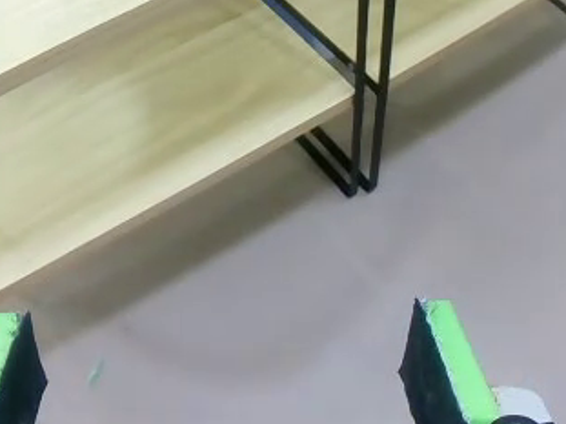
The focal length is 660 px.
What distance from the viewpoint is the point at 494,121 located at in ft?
2.36

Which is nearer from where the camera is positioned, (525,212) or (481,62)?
(525,212)

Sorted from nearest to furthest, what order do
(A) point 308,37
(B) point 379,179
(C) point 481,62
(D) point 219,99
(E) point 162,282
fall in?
(D) point 219,99 < (A) point 308,37 < (E) point 162,282 < (B) point 379,179 < (C) point 481,62

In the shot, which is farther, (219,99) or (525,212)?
(525,212)

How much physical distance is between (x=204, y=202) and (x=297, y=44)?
0.20 m

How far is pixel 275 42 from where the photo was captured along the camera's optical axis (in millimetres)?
584

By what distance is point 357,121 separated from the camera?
0.57 metres

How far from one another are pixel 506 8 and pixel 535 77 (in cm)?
19.0

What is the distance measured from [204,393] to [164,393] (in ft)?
0.12

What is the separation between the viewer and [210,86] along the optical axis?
22.07 inches

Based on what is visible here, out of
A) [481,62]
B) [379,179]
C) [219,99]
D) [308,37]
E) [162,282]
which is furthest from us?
[481,62]

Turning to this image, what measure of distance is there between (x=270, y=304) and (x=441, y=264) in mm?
171

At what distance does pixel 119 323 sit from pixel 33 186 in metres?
0.17

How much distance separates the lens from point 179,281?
639 mm

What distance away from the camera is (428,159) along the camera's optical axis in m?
0.70

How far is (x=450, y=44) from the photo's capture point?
0.57 metres

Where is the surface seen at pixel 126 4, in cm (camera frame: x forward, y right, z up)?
(35.4, -8.8, 11.7)

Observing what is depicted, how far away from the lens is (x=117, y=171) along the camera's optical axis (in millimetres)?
517

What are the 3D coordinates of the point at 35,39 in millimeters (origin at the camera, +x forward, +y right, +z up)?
(344, -139, 96)

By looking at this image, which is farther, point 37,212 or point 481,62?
point 481,62

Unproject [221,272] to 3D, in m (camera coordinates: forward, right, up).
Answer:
(0.644, -0.060, -0.059)

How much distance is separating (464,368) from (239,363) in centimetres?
49.7

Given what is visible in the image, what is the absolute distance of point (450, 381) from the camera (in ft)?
0.37
